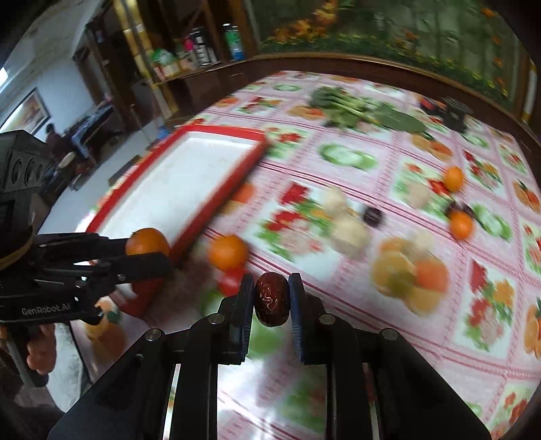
From the lens, the spot at 371,105 is about 35 cm away.
Checking the spot at 181,124 against the spot at 200,170, the one with less depth is the spot at 200,170.
The vector from the spot at 148,69 to the spot at 209,88 has a length of 89 cm.
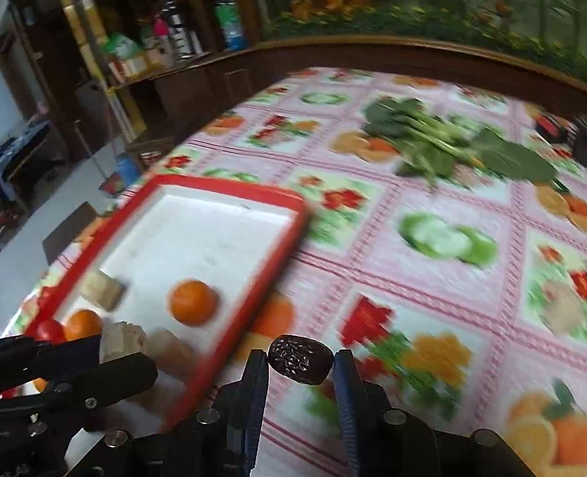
From the lens, the spot at 229,168 is about 36 cm away.
Checking the spot at 185,87 against the spot at 398,105, the one with less depth is the spot at 398,105.
The vector from the spot at 115,193 to the spot at 337,347 has a length of 227 cm.
